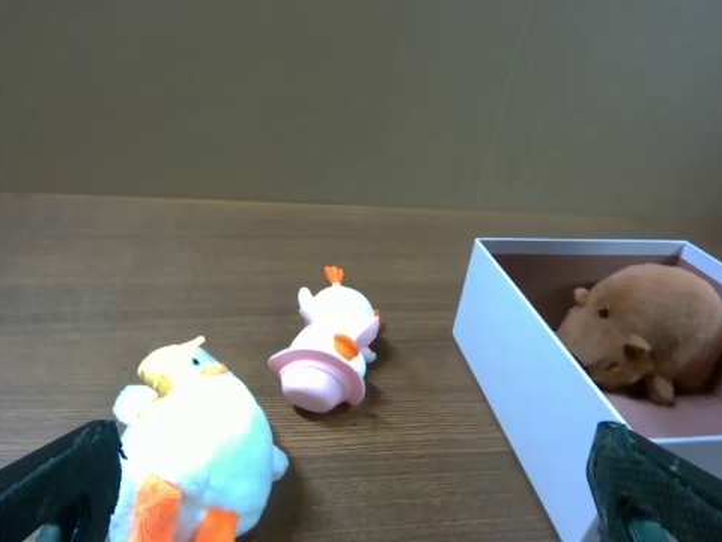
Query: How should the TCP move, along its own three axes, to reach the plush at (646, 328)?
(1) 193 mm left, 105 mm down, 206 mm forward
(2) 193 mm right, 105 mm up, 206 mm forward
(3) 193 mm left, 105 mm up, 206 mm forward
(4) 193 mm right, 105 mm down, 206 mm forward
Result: (4) 193 mm right, 105 mm down, 206 mm forward
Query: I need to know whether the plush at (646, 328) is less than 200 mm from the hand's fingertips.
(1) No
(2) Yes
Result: (1) No
